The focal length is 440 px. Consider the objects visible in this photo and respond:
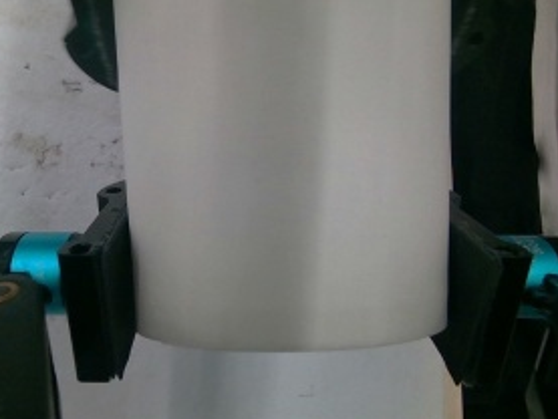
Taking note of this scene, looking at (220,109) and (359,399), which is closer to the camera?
(220,109)

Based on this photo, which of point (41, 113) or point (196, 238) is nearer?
point (196, 238)

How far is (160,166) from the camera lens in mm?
72

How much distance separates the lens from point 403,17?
72mm

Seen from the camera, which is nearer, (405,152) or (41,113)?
(405,152)

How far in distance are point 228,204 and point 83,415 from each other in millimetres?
143

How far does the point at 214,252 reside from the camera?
6.9 cm

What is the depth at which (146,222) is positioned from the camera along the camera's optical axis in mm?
75

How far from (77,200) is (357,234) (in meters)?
0.142

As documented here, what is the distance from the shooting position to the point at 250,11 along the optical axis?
65 millimetres

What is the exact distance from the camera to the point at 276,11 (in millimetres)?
65

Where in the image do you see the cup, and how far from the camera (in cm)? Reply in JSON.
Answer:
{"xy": [287, 154], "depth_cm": 6.7}

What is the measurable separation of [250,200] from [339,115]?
0.062ft

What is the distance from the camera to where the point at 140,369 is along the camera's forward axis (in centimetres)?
17.1

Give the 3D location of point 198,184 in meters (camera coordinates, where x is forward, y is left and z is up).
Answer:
(0.069, 0.013, 0.004)

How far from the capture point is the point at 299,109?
6.7 cm

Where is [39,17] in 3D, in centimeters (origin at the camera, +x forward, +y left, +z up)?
(18.1, 10.6, 8.5)

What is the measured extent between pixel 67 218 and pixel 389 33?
0.149 m
